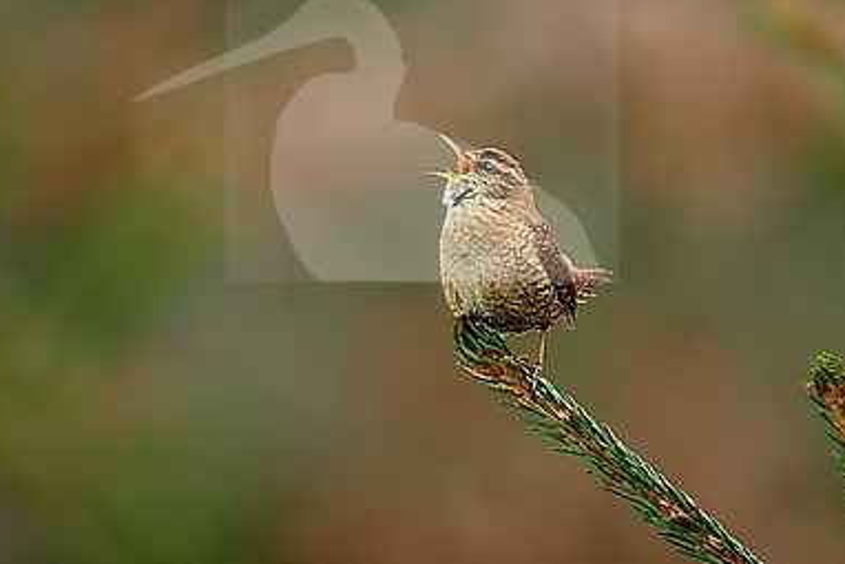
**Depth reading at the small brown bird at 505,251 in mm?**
913

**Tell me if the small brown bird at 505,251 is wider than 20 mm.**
yes

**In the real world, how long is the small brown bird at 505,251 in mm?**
95

